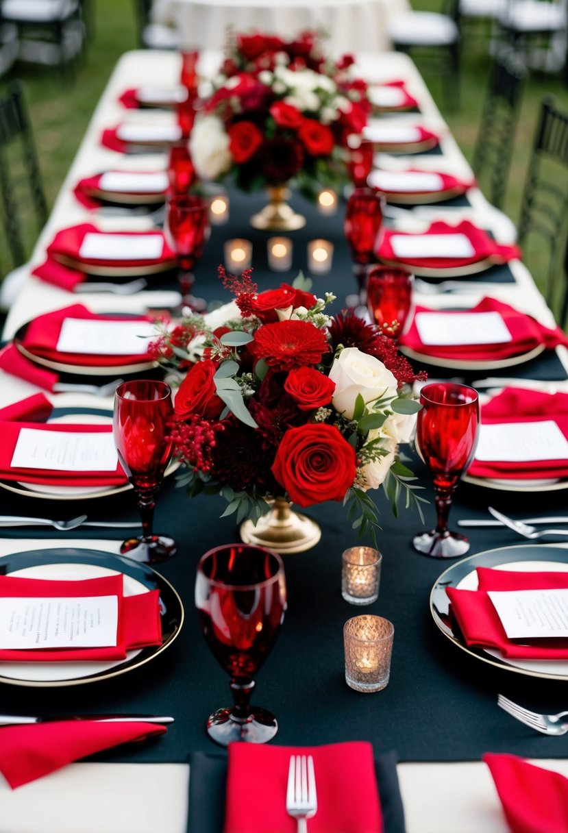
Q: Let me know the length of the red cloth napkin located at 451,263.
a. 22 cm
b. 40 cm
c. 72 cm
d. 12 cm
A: a. 22 cm
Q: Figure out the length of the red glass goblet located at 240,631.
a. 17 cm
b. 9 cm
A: a. 17 cm
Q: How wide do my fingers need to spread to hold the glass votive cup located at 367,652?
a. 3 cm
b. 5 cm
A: b. 5 cm
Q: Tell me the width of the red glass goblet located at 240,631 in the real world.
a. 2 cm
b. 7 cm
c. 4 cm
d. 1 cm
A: b. 7 cm
